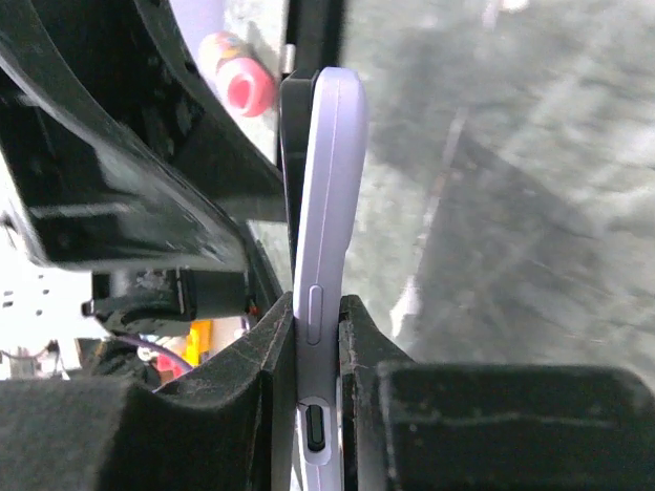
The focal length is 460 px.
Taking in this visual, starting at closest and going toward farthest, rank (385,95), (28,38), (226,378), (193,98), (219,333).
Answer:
(226,378)
(28,38)
(193,98)
(385,95)
(219,333)

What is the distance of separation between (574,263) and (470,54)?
0.274 feet

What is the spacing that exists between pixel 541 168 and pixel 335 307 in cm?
7.6

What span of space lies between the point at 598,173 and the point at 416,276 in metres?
0.098

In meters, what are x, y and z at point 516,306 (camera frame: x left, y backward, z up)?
(-0.063, -0.148, -0.020)

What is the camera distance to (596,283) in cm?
12.0

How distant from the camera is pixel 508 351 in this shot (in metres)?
0.153

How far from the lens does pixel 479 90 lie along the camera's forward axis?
0.518 ft

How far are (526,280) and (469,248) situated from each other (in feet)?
0.095

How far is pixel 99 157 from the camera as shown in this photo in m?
0.163

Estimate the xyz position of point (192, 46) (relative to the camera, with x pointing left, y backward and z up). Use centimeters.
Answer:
(17.7, -60.0, 26.1)

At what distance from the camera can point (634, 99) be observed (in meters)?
0.108

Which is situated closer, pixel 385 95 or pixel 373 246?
pixel 385 95

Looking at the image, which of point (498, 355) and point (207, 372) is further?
point (498, 355)

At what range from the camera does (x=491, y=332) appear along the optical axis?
0.160 m

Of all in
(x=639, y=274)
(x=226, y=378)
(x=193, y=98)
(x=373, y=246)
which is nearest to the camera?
(x=226, y=378)

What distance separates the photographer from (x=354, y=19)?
242mm

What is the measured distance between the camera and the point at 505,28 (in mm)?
144

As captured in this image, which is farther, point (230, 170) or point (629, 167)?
point (230, 170)

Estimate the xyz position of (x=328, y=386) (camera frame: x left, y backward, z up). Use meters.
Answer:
(0.000, -0.120, -0.037)

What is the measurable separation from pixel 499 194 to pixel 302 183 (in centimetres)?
7.0

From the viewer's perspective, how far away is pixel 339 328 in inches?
4.30

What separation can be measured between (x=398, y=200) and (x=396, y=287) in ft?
0.139
